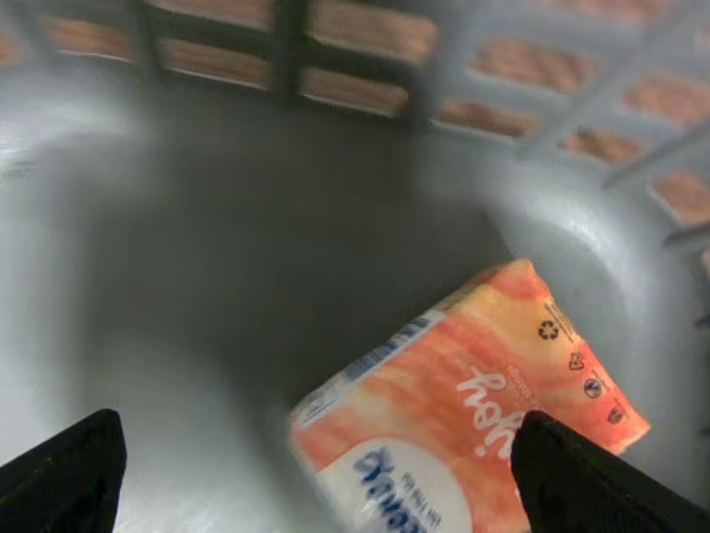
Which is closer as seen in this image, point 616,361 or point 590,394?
point 590,394

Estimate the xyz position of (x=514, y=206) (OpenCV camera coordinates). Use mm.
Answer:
(47, -18, 148)

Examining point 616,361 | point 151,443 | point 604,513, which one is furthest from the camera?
point 616,361

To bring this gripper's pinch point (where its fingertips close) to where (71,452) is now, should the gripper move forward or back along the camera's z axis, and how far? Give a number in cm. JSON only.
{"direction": "back", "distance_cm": 2.0}

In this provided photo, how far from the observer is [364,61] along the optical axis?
0.113m

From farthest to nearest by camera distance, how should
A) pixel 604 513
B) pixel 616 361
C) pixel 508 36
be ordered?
pixel 616 361 > pixel 508 36 > pixel 604 513

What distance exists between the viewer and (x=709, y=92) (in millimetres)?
106

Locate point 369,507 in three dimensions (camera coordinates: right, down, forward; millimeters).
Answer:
(3, 54, 108)

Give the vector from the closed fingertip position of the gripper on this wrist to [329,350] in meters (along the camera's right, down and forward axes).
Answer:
(0.001, -0.010, 0.042)

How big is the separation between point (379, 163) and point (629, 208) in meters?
0.074

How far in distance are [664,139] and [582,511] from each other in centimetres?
9.1

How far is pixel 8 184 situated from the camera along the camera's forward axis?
12.5 centimetres

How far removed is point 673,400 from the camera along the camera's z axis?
14.4 centimetres

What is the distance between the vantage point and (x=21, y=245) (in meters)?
0.125

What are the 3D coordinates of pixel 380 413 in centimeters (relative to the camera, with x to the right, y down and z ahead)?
(0.6, 3.4, 11.2)

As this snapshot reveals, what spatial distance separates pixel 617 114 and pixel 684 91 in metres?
0.014

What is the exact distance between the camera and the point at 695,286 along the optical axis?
5.69 inches

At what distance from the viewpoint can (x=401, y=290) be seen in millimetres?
142

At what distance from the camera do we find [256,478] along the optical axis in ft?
0.425

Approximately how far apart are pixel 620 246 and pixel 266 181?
107 millimetres

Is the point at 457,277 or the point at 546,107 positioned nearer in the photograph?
the point at 546,107

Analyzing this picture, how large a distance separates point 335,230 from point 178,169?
0.160ft

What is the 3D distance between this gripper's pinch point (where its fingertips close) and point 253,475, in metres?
0.046

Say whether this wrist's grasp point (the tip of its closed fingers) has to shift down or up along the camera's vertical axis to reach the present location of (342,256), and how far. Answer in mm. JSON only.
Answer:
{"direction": "up", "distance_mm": 37}

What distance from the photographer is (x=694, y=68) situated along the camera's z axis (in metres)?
0.101

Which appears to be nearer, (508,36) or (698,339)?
(508,36)

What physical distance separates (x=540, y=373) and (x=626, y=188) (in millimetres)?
62
